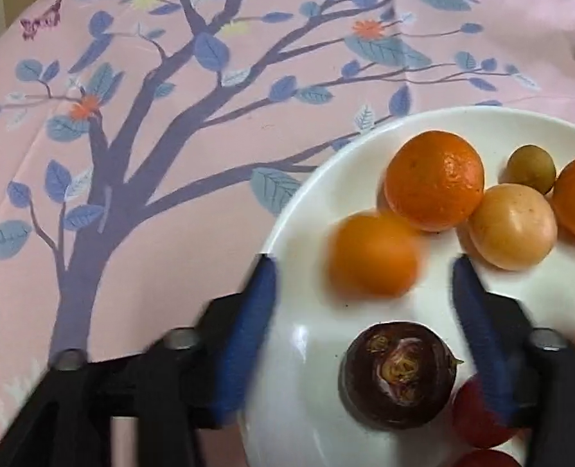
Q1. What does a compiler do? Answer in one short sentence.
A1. It translates source code into a form that a computer can run.

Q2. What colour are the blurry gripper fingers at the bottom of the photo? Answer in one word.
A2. Black

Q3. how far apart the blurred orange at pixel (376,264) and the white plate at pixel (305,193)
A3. Measured point to point, the blurred orange at pixel (376,264) and the white plate at pixel (305,193) are 41mm apart.

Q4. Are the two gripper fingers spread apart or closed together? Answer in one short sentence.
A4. The two fingers are spread apart.

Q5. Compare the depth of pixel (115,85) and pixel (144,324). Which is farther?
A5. Of pixel (115,85) and pixel (144,324), the more distant from the viewpoint is pixel (115,85).

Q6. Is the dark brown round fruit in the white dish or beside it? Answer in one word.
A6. In

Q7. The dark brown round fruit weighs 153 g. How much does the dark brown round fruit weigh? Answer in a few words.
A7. It weighs 153 g.

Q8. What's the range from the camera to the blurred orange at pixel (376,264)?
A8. The photo places the blurred orange at pixel (376,264) at a depth of 145mm.

